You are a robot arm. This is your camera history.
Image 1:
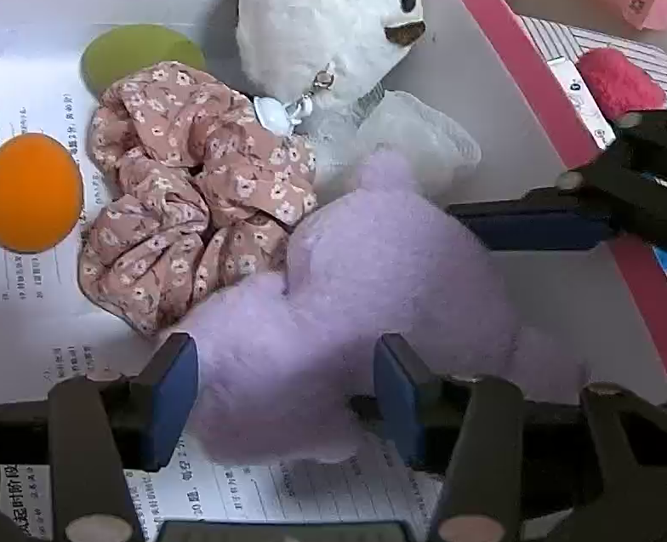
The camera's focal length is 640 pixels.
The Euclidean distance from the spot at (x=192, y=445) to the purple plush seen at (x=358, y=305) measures 3.3 inches.
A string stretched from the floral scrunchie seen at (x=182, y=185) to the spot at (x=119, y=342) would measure 2.4 inches.
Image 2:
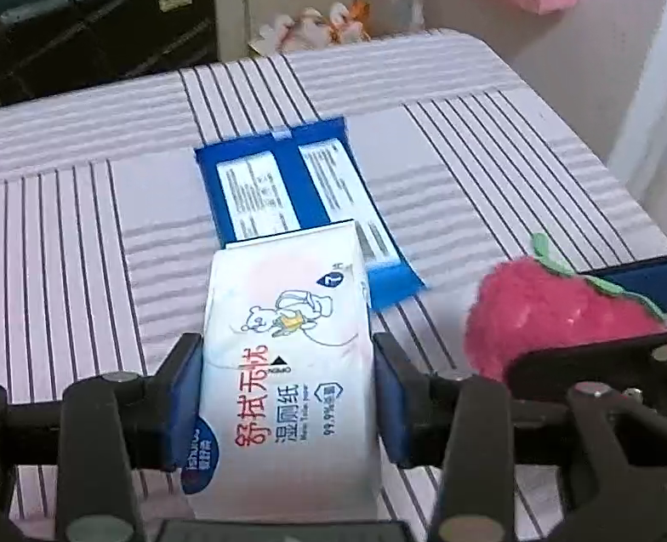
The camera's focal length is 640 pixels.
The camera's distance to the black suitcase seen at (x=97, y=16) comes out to 29.9 inches.
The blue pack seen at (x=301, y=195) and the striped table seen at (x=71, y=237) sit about 4.7 inches from each other.
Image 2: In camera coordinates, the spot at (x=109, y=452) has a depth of 3.2 inches.
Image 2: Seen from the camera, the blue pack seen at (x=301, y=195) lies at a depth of 12.2 inches.
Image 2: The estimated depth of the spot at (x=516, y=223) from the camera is 13.0 inches.
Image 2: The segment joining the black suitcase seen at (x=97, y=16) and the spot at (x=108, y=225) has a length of 23.0 inches.
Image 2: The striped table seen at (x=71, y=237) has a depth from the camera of 11.9 inches.
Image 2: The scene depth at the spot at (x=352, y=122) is 14.7 inches.
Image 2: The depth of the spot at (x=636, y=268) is 7.4 inches.
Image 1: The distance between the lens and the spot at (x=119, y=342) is 8.6 inches.
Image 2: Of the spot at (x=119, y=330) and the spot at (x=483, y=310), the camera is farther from the spot at (x=119, y=330).
